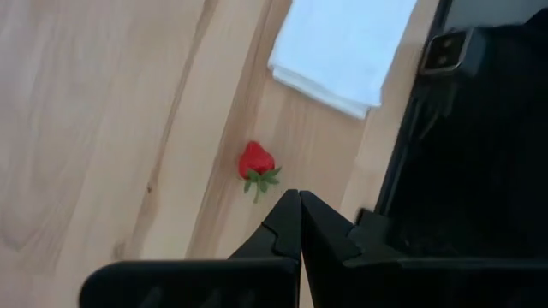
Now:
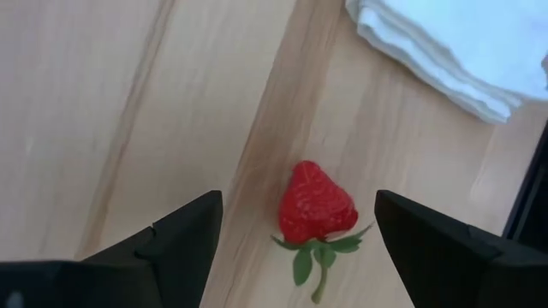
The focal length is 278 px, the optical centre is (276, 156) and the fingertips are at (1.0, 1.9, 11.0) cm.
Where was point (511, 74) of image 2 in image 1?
[358, 92]
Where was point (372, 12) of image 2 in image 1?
[277, 70]
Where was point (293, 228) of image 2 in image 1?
[245, 169]
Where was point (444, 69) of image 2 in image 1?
[323, 93]
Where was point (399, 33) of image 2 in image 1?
[294, 78]
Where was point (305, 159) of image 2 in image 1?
[253, 140]
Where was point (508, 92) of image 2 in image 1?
[360, 103]
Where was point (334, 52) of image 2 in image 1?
[264, 88]
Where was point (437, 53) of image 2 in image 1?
[316, 86]
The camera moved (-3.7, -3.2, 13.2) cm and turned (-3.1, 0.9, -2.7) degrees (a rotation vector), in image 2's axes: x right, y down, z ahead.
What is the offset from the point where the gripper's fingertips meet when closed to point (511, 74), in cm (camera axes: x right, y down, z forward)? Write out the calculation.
In image 1: (358, 92)
Lens distortion: small
Without the rotation = (358, 92) rotated by (3.1, -0.9, 2.7) degrees = (358, 80)
Shift in x = 358 - 511 = -153 px
Pixels from centre = 358 - 276 = 82 px
Depth = (focal length * move right - pixels from centre * move ahead) / shift = (278 * (-3.7) - 82 * 13.2) / (-153) = (-1028.6 - 1082.4) / (-153) = -2111 / (-153) = 13.8 cm
Right of the camera = (x - centre x) * depth / focal length = (511 - 276) * 13.8 / 278 = 11.7 cm
Down from the camera = (y - centre y) * depth / focal length = (74 - 156) * 13.8 / 278 = -4.1 cm
Offset = (right, down, depth) - fingertips = (11.7, -4.1, 13.8) - (1.0, 1.9, 11.0) = (10.7, -6.0, 2.8) cm
Is that point where the fingertips would close? no
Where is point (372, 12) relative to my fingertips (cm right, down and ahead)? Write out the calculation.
In image 1: (277, 70)
Lens distortion: small
Without the rotation = (277, 70) rotated by (3.1, -0.9, 2.7) degrees = (277, 53)
Shift in x = 277 - 372 = -95 px
Pixels from centre = 277 - 276 = 1 px
Depth = (focal length * move right - pixels from centre * move ahead) / shift = (278 * (-3.7) - 1 * 13.2) / (-95) = (-1028.6 - 13.2) / (-95) = -1041.8 / (-95) = 11.0 cm
Right of the camera = (x - centre x) * depth / focal length = (372 - 276) * 11.0 / 278 = 3.8 cm
Down from the camera = (y - centre y) * depth / focal length = (12 - 156) * 11.0 / 278 = -5.7 cm
Offset = (right, down, depth) - fingertips = (3.8, -5.7, 11.0) - (1.0, 1.9, 11.0) = (2.8, -7.6, 0.0) cm
Is that point where the fingertips would close? no
